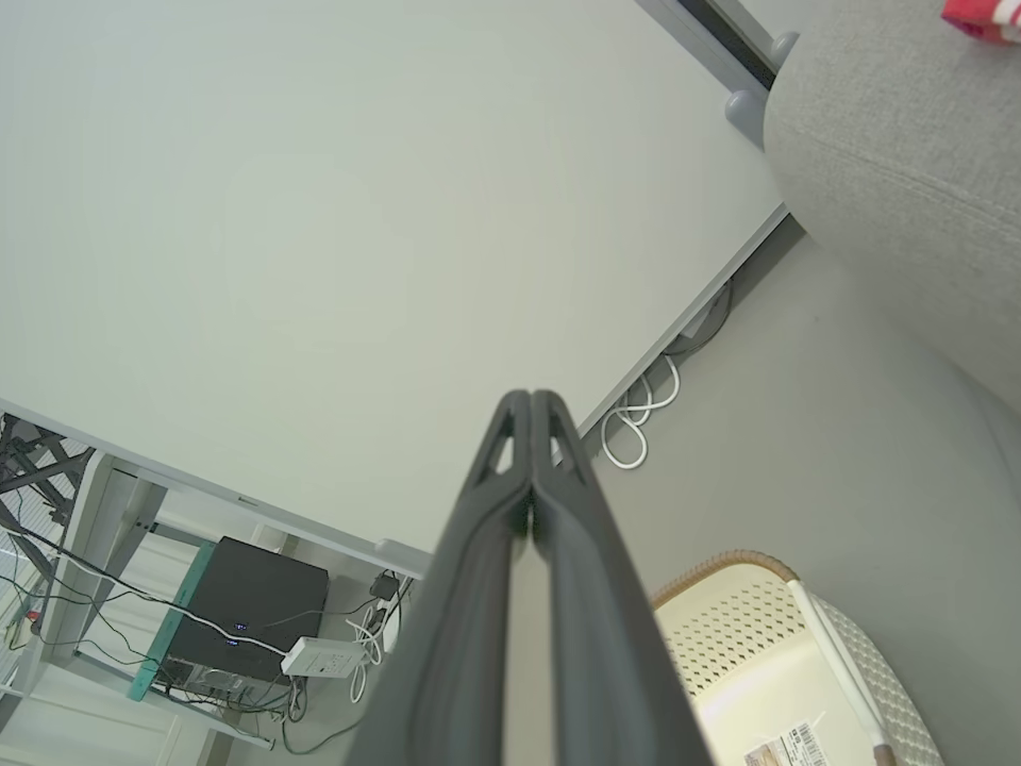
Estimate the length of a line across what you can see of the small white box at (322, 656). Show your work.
True span ≈ 20.0 cm
Endpoints: (286, 656), (363, 658)
Span in pixels = √((363 − 286)² + (658 − 656)²) = 77 px
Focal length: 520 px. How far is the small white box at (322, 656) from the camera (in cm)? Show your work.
Distance from the camera = focal length × true span ÷ span in pixels = 520 × 20.0 ÷ 77 = 135.1 cm
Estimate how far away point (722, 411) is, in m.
0.754
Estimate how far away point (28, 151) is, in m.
0.591
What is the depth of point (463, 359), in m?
0.812
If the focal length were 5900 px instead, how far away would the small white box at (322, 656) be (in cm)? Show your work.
Distance from the camera = focal length × true span ÷ span in pixels = 5900 × 20.0 ÷ 77 = 1532.5 cm
